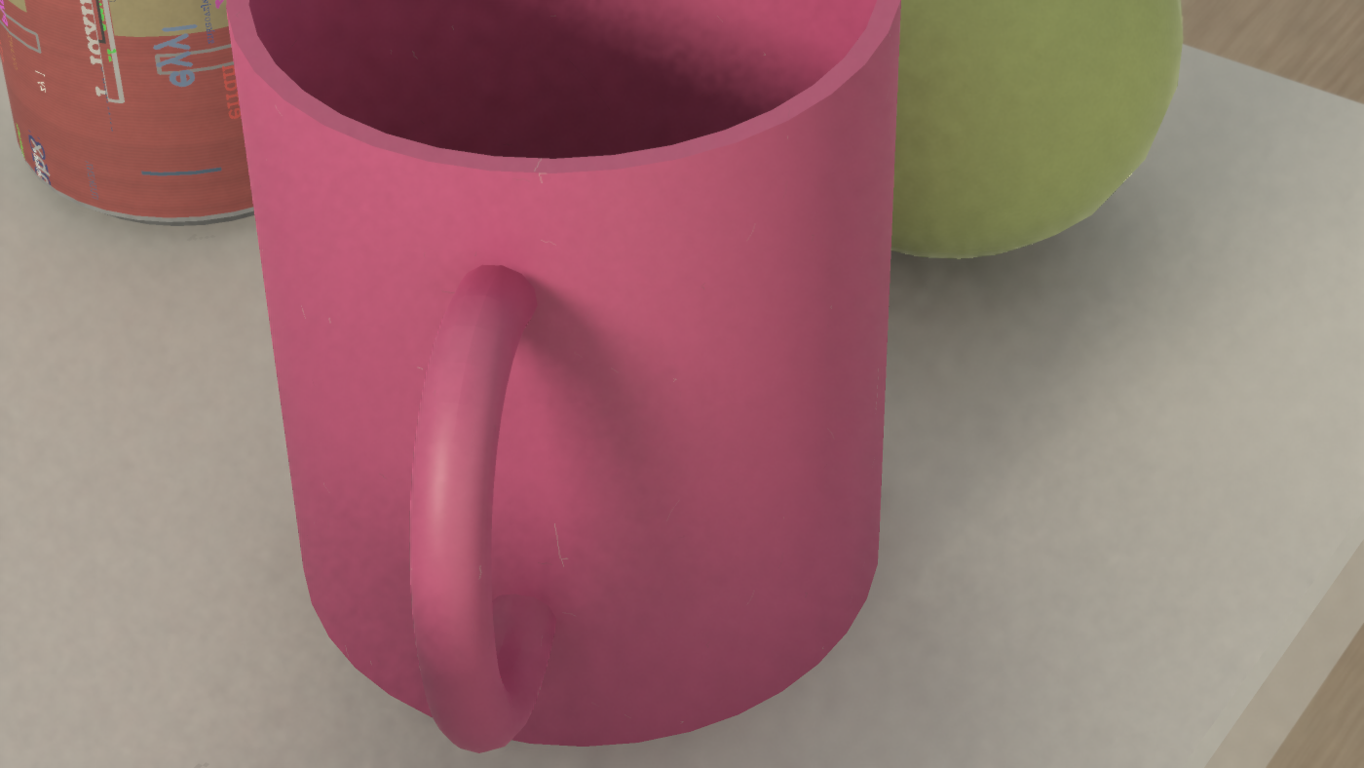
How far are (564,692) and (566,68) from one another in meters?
0.10

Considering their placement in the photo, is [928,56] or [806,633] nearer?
[806,633]

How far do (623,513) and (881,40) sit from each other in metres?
0.07

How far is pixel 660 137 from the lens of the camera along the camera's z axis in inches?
18.01

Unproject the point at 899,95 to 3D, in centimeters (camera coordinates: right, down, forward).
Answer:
(3.4, -4.6, 46.3)

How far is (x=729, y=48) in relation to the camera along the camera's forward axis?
441mm

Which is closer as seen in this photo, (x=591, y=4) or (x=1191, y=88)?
(x=591, y=4)

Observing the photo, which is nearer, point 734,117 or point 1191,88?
point 734,117

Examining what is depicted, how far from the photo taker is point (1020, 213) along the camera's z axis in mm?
477

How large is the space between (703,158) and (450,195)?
0.03m

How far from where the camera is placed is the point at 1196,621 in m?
0.44

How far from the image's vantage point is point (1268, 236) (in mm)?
511

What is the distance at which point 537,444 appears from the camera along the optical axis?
386 millimetres

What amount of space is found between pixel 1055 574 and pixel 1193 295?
0.07 m

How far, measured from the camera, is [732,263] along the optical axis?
37.3 centimetres

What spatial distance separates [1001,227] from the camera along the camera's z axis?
18.87 inches

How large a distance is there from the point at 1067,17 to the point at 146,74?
15.4cm

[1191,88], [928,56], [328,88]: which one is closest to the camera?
[328,88]

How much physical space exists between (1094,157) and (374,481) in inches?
5.49

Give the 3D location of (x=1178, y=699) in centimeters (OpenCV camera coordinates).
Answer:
(7.3, 4.6, 42.9)

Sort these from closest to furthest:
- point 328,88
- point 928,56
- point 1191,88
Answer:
point 328,88
point 928,56
point 1191,88

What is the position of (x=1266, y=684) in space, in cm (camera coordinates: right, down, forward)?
(8.7, 4.5, 43.6)

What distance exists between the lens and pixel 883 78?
15.02 inches
